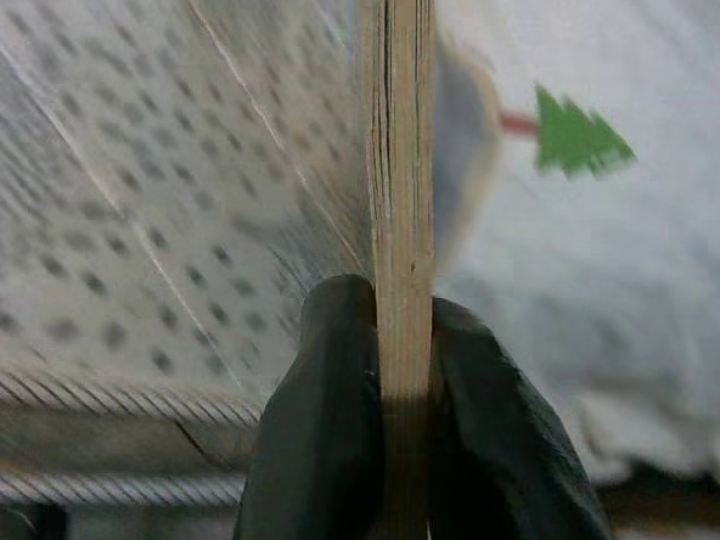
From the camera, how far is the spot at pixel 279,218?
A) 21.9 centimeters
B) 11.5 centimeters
A) 21.9 centimeters
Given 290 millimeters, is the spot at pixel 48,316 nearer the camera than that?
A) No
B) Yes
B) Yes
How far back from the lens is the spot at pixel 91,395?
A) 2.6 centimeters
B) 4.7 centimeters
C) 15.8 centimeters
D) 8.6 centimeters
C) 15.8 centimeters
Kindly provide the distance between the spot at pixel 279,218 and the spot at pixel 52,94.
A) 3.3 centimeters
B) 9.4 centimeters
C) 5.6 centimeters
B) 9.4 centimeters
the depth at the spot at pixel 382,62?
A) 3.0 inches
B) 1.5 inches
A) 3.0 inches
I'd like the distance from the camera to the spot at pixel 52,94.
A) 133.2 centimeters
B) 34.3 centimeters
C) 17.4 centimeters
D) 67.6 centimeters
C) 17.4 centimeters
